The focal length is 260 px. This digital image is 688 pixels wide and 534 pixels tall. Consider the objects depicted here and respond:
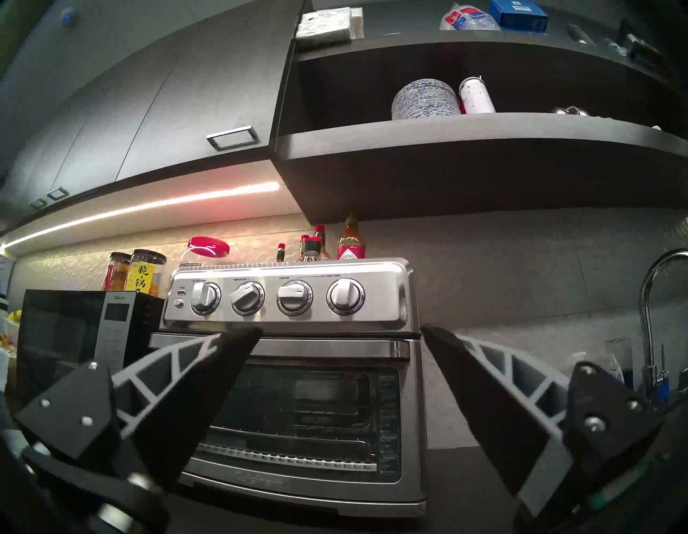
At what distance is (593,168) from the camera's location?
1.707ft

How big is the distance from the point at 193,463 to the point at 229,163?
1.828 feet

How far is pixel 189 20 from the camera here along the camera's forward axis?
136.6 centimetres

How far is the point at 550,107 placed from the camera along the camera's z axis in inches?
29.24

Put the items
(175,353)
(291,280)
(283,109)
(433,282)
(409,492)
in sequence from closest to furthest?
(175,353) → (409,492) → (291,280) → (283,109) → (433,282)

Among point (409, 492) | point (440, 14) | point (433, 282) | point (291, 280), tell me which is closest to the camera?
point (409, 492)

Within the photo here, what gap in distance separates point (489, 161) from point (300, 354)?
55.2 cm

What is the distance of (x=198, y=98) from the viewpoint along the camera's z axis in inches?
25.08

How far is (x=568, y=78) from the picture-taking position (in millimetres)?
629

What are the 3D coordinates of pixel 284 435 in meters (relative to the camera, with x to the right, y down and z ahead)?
(-0.072, 0.224, 0.310)

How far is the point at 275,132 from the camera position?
0.54 metres

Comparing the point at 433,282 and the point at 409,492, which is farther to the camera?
the point at 433,282

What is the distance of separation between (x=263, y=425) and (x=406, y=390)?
0.19 metres

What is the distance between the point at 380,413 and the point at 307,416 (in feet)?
0.31

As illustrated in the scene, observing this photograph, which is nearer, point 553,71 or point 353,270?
point 353,270

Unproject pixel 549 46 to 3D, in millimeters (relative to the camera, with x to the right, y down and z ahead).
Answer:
(595, -606, 553)

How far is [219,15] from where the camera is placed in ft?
2.91

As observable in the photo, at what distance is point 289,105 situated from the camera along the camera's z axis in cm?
62.2

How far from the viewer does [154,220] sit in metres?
0.86

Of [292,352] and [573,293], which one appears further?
[573,293]

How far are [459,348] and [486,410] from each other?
0.068 ft

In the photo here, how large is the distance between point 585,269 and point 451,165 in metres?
0.51

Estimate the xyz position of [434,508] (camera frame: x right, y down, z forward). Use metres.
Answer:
(0.130, 0.343, 0.296)
